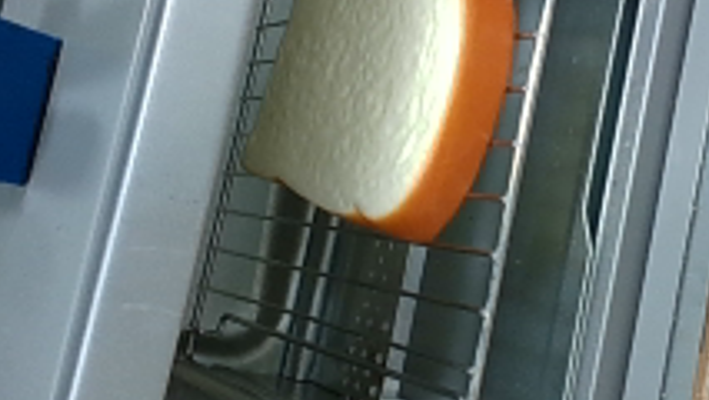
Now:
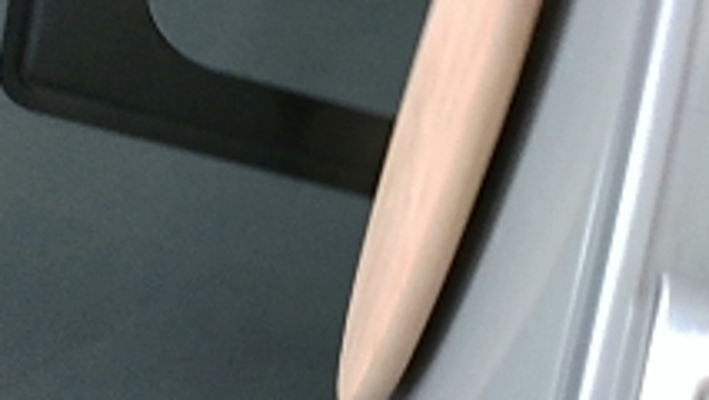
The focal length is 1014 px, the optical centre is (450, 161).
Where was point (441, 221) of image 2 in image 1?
out of view
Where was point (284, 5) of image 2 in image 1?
out of view
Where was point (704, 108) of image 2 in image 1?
out of view
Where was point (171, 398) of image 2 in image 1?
out of view
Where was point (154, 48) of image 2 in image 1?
out of view
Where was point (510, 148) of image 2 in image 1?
out of view
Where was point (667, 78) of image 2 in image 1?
out of view
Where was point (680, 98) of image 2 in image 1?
out of view
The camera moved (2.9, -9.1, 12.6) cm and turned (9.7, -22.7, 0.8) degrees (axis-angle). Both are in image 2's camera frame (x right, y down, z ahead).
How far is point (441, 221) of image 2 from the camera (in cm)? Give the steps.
In image 1: out of view, so can't triangulate
Depth by eye ~ 24.7 cm
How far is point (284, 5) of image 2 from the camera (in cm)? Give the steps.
In image 1: out of view, so can't triangulate
Depth by eye ~ 46.0 cm
